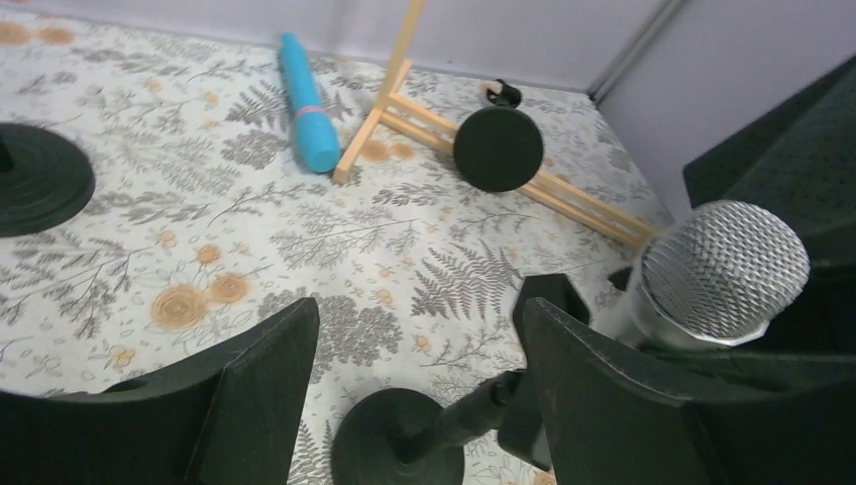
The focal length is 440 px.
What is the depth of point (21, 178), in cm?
34.2
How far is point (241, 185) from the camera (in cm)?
44.0
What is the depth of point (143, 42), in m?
0.497
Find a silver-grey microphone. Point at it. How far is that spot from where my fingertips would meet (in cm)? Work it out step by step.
Where the fingertips would meet: at (423, 302), depth ≈ 14.9 cm
Silver-grey microphone: at (721, 268), depth ≈ 13.9 cm
Ahead = object depth − fingertip depth = 13.9 − 14.9 = -1.0 cm
Right of the fingertips ≈ 9.6 cm
Down from the fingertips ≈ -1.2 cm
Distance = √(ahead² + right² + down²) = √((-1.0)² + 9.6² + (-1.2)²) = 9.7 cm
